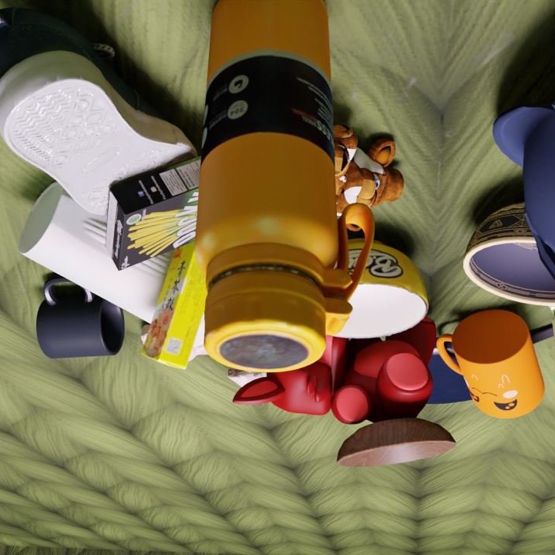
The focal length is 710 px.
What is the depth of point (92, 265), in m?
0.615
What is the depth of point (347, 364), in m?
0.708
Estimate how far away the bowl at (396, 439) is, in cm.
70.9
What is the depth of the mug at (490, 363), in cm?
78.9
